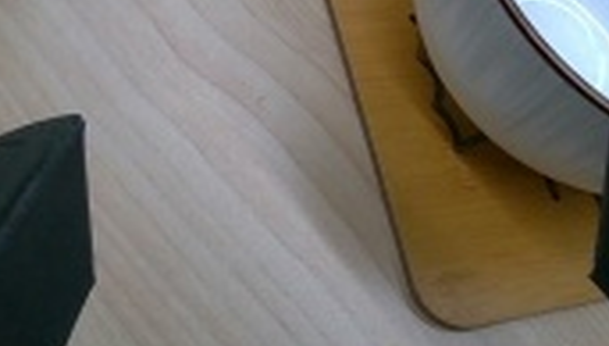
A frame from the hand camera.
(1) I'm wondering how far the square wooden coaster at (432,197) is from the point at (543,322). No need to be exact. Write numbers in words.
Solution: Four centimetres
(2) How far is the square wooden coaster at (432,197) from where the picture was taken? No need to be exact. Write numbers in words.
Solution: Twenty-one centimetres
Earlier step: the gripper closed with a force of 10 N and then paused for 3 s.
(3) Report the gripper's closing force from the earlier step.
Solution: 10 N
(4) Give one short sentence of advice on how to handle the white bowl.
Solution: Grip it gently and keep it level so it doesn't tip or chip.
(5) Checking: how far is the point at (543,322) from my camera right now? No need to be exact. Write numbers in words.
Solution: Twenty-one centimetres
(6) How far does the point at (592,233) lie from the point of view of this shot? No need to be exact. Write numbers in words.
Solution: Twenty-two centimetres
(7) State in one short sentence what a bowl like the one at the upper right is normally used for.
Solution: It is normally used for holding or serving food.
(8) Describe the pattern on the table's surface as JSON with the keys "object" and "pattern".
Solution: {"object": "table", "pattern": "wood grain"}
